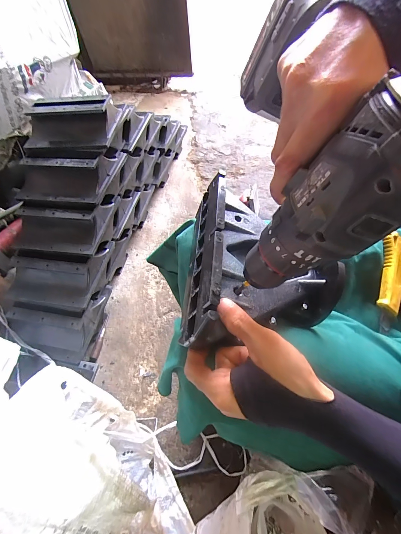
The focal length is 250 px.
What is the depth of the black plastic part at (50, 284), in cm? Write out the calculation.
Edge pixels: (9, 289), (88, 293)
Physical span ~ 20.8 cm
Span in the image = sqrt((88 - 9)**2 + (293 - 289)**2) = 79 px
Distance from the camera = focal length * physical span / span in the image = 250 * 20.8 / 79 = 65.8 cm
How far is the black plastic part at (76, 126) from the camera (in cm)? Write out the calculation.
Edge pixels: (27, 115), (117, 115)
Physical span ~ 24.4 cm
Span in the image = 117 - 27 = 90 px
Distance from the camera = focal length * physical span / span in the image = 250 * 24.4 / 90 = 67.8 cm
